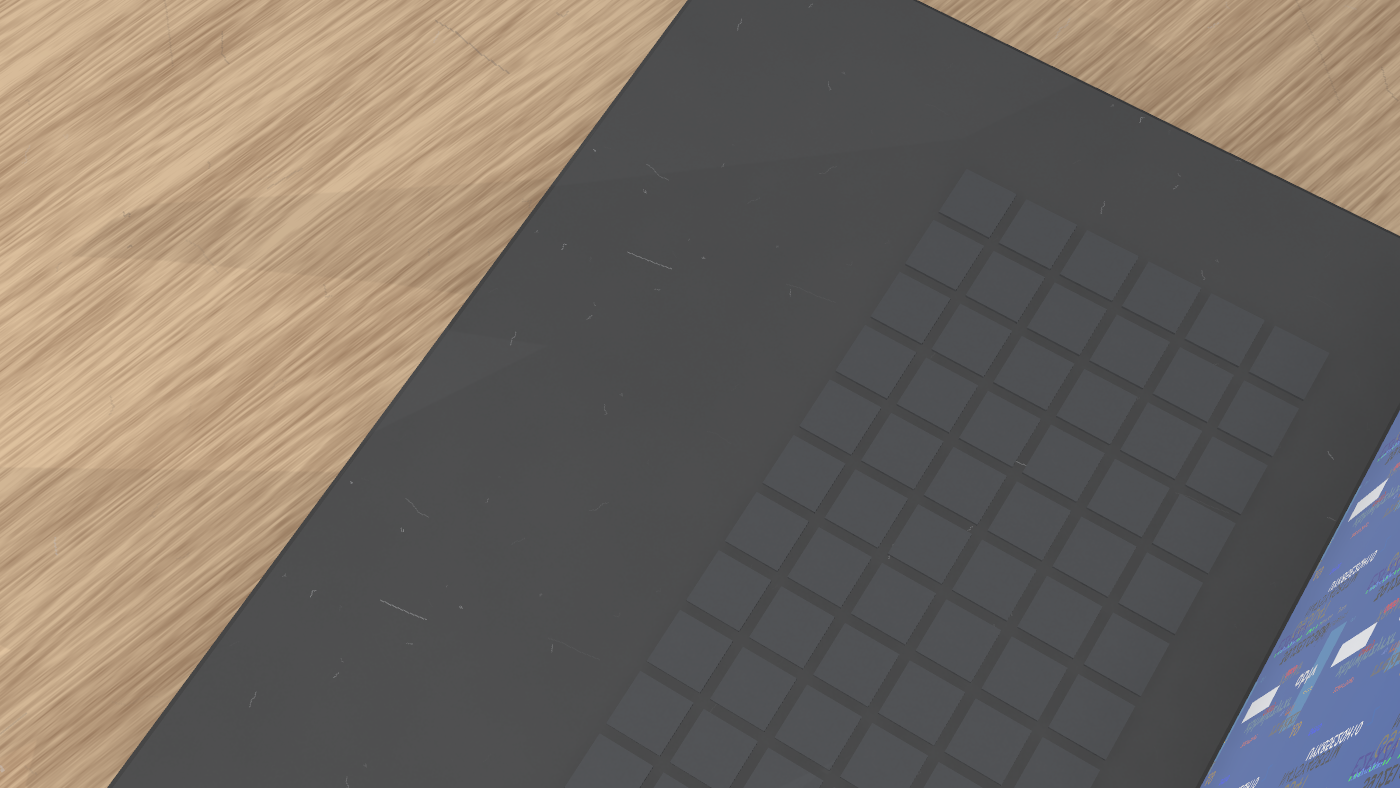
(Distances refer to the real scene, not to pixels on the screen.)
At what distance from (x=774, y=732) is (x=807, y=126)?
0.18m

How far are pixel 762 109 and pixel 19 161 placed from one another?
0.22 m

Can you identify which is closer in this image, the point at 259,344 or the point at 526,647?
the point at 526,647

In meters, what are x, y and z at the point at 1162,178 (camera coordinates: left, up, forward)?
(-0.130, 0.061, 0.574)

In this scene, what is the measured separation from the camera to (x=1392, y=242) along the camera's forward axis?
0.56 meters

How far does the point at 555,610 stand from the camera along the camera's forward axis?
20.80 inches

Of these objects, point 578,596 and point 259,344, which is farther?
point 259,344

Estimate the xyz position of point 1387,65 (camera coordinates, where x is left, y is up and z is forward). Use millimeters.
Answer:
(-202, 97, 601)

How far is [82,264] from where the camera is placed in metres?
0.59

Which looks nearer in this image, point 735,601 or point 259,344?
point 735,601

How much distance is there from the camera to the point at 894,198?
0.57 m

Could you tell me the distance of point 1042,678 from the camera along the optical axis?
516mm

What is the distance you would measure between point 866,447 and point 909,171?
8.5 cm

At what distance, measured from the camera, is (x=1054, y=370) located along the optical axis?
21.67 inches

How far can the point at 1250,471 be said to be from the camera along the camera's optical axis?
537 millimetres

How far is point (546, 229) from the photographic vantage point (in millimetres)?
574

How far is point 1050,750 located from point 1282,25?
238 mm

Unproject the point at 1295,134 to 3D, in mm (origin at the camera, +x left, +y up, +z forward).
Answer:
(-173, 75, 593)

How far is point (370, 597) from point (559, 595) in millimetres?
49

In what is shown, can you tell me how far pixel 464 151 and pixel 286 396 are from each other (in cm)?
9.0

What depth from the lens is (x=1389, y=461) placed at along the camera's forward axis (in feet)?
1.67
